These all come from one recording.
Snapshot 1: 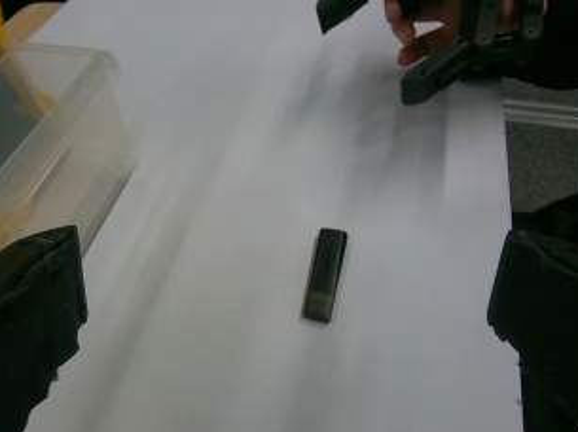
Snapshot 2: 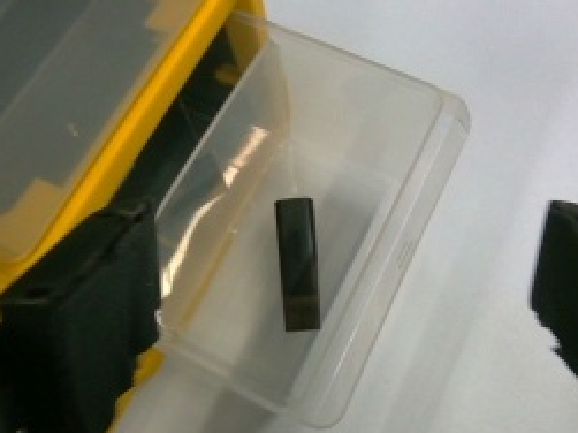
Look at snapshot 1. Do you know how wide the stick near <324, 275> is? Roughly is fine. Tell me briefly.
About 0.02 m, judging by the image.
